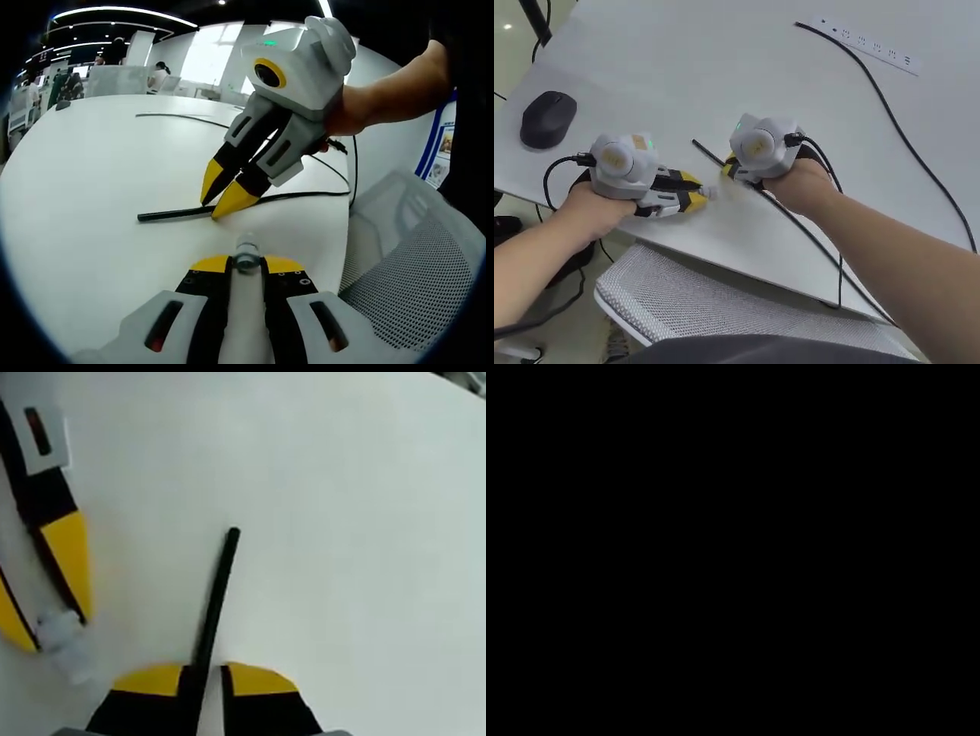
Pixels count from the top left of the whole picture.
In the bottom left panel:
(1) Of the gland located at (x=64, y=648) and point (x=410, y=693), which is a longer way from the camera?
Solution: Point (x=410, y=693)
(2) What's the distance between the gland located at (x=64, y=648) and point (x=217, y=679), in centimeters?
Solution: About 7.1 centimeters
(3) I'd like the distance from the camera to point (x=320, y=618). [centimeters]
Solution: About 15.0 centimeters
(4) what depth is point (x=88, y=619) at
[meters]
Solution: About 0.117 meters
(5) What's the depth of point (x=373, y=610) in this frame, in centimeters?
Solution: About 15.9 centimeters
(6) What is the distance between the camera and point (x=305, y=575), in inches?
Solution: About 6.2 inches
